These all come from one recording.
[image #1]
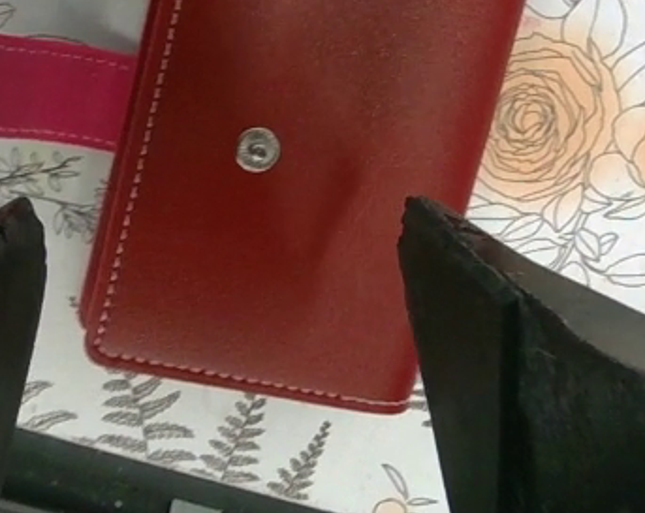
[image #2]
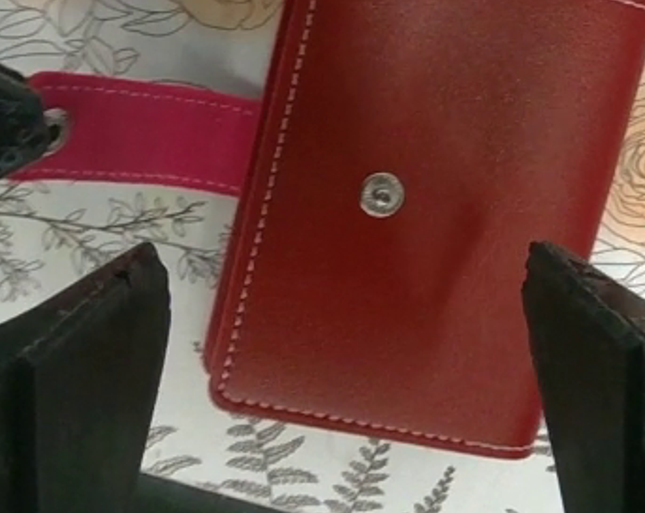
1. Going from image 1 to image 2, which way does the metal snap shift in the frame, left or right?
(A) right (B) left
(A) right
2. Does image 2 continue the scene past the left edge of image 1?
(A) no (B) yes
(B) yes
